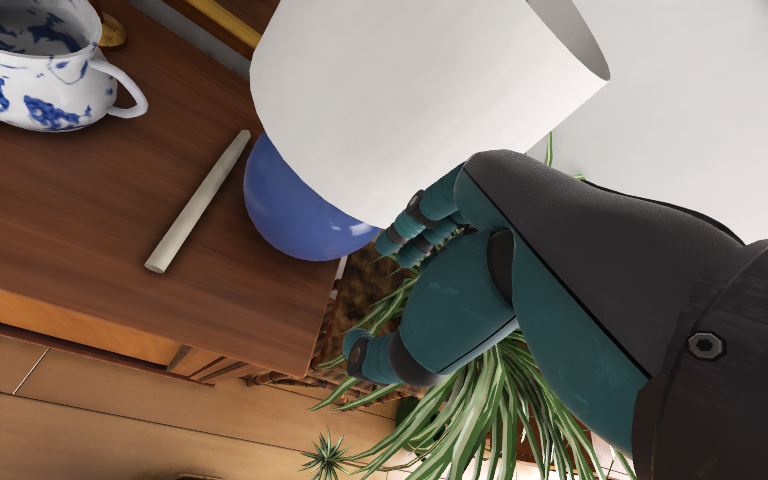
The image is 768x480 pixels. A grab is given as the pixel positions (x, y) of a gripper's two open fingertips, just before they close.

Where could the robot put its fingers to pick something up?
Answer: [[192, 185], [221, 199]]

